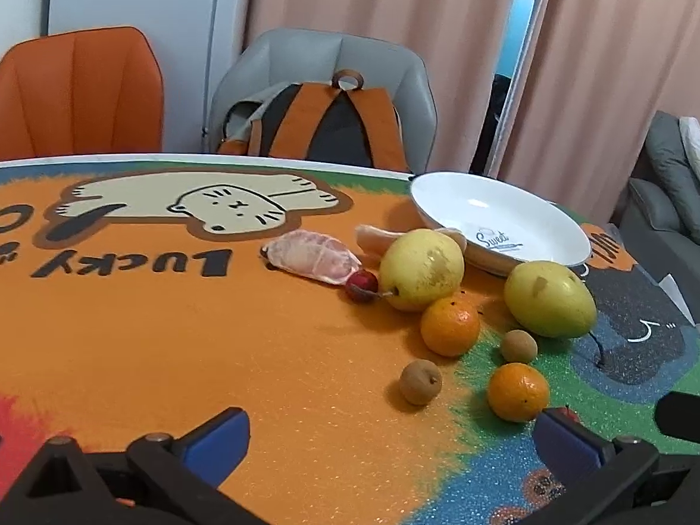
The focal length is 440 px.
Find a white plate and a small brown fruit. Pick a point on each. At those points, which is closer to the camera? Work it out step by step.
White plate: pixel (508, 225), depth ≈ 51.3 cm
Small brown fruit: pixel (421, 381), depth ≈ 26.4 cm
Depths: 26.4 < 51.3
Closer: small brown fruit
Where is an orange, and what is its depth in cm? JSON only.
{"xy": [517, 391], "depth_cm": 26.3}
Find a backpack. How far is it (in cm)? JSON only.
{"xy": [332, 122], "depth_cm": 77.8}
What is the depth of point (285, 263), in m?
0.357
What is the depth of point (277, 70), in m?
0.819
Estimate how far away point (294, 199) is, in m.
0.469
